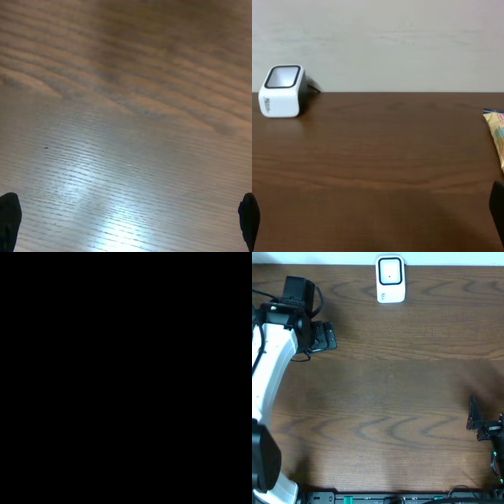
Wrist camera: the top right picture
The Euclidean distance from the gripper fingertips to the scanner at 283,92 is 442 millimetres.
